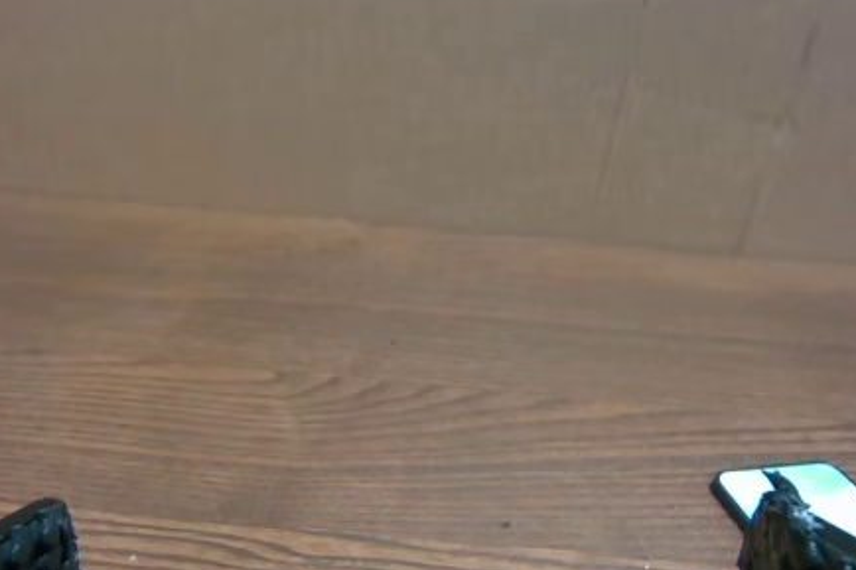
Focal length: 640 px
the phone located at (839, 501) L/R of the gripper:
right
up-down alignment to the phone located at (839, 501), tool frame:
down 16.1 cm
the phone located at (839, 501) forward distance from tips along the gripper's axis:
17.9 cm
